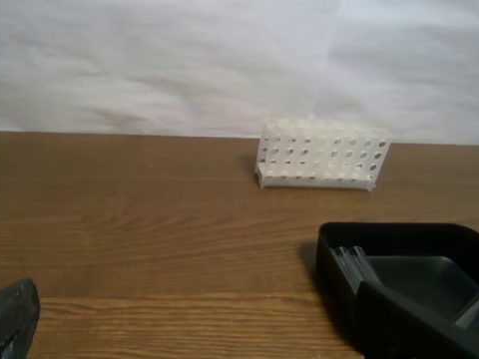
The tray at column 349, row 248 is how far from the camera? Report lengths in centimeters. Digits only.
35.9

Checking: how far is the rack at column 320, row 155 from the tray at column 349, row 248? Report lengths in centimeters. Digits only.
15.9

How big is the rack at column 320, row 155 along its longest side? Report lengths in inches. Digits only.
7.3

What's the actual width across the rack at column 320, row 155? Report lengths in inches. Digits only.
4.0

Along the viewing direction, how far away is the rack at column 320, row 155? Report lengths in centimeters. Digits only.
46.9

